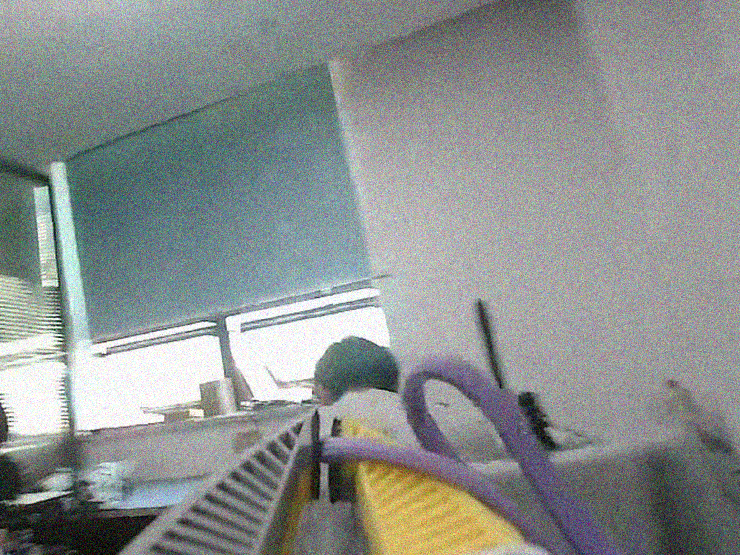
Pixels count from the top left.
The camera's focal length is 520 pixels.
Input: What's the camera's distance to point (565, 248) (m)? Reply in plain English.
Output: From the look of it, point (565, 248) is 1.47 m from the camera.
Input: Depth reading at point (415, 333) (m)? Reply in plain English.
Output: From the look of it, point (415, 333) is 1.63 m from the camera.
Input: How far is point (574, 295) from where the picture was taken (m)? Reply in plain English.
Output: The range from the camera to point (574, 295) is 1.45 m.
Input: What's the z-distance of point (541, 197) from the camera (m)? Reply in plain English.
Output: From the lens, point (541, 197) is about 1.50 m away.
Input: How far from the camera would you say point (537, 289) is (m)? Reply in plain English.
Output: The z-distance from the camera to point (537, 289) is 1.49 m.
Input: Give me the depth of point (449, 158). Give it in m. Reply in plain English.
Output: Seen from the camera, point (449, 158) lies at a depth of 1.62 m.
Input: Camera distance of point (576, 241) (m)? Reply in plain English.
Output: Looking through the camera, point (576, 241) is about 1.46 m away.
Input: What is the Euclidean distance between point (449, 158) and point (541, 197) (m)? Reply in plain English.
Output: Taking depth into account, point (449, 158) and point (541, 197) are 0.30 m apart.
